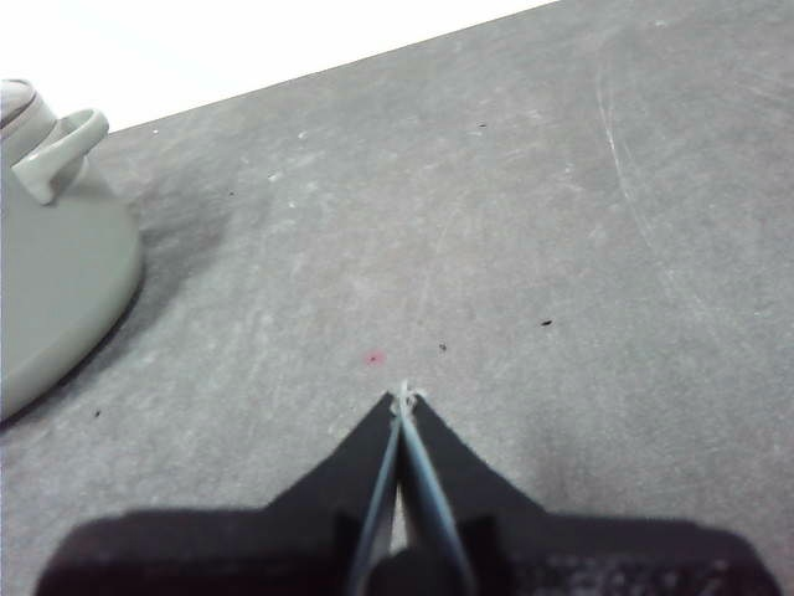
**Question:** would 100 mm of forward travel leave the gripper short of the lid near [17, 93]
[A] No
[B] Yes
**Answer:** B

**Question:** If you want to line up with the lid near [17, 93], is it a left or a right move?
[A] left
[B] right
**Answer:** A

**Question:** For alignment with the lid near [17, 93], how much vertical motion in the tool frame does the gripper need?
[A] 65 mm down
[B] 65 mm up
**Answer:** B

